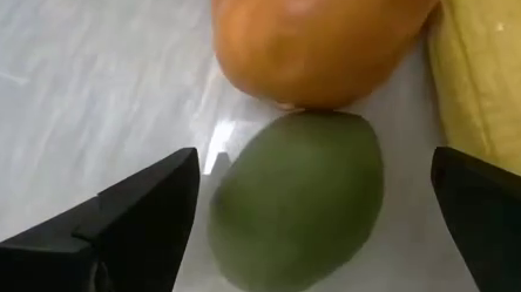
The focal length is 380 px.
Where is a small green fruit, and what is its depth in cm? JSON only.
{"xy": [299, 202], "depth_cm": 9.3}
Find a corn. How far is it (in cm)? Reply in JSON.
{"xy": [512, 97], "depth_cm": 10.1}
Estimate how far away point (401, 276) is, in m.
0.124
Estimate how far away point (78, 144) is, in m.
0.130
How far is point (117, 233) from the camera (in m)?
0.064
